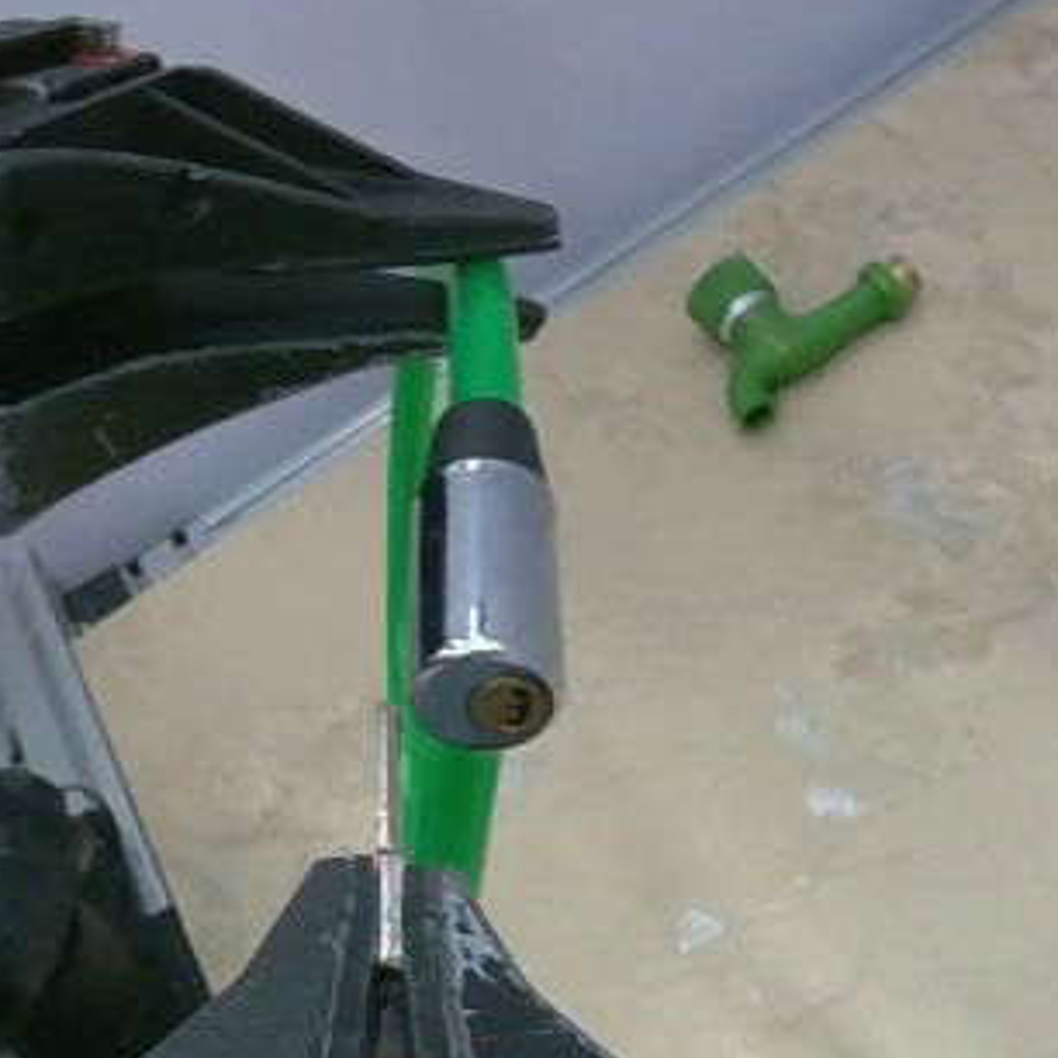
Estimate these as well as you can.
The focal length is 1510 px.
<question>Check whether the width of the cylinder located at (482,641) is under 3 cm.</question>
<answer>yes</answer>
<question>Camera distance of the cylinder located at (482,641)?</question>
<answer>about 19.7 cm</answer>
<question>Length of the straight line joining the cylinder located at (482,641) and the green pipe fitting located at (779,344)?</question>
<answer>about 52.3 cm</answer>
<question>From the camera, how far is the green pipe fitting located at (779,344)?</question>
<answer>about 67.8 cm</answer>
